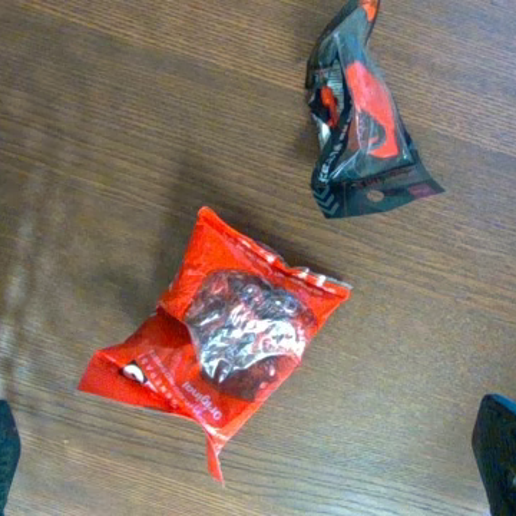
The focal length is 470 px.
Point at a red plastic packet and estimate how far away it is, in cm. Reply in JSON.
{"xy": [211, 353], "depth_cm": 28.4}
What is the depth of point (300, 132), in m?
0.30
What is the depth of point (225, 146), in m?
0.31
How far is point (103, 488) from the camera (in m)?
0.33
